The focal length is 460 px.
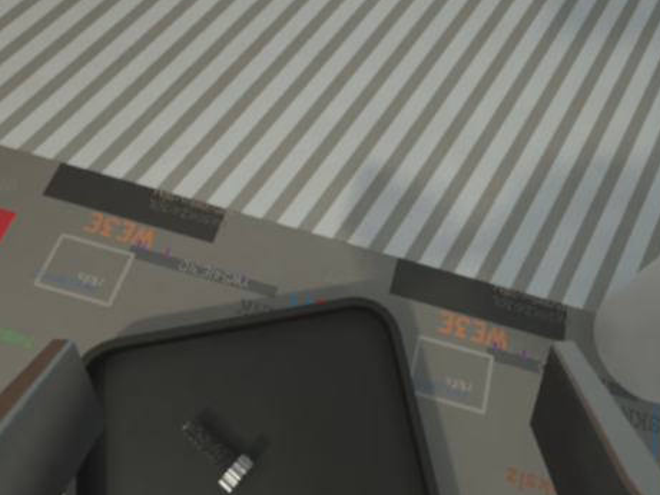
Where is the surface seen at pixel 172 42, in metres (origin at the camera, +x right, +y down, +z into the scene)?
(-0.089, -0.117, 0.274)

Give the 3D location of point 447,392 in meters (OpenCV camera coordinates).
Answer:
(0.053, 0.065, 0.204)

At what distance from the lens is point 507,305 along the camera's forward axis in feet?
0.723

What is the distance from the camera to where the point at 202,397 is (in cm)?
19.8

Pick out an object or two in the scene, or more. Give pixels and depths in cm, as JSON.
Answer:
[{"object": "bolt", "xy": [219, 457], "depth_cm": 18.1}, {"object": "tray", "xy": [307, 481], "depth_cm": 18.7}]

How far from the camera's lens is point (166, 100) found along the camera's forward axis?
0.847 feet

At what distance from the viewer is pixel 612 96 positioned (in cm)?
27.2

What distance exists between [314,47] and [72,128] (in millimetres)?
139

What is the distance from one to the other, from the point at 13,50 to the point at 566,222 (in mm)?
314

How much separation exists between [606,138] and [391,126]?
0.125 meters

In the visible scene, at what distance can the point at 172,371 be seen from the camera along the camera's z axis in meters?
0.202

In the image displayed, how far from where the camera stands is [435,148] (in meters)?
0.253

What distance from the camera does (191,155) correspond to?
24.6cm

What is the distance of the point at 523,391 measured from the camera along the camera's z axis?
0.205 metres

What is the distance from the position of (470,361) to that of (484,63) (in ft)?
0.588
